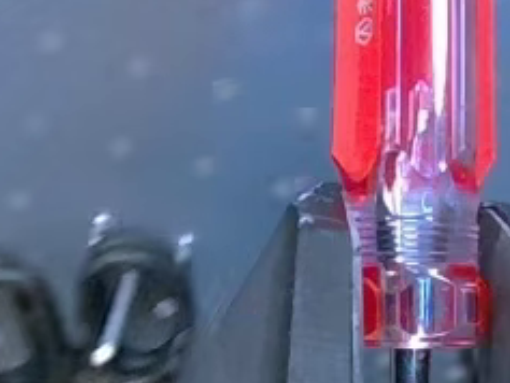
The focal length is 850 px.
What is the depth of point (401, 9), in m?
0.12
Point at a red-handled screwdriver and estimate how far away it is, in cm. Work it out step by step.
Pixel: (409, 26)
Opposite edges: (334, 110), (493, 110)
Apparent size = 493 - 334 = 159 px
Physical size ≈ 2.2 cm
Distance = focal length · physical size / apparent size = 850 · 2.2 / 159 = 11.8 cm
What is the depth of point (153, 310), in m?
0.25
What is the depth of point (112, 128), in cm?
24.6
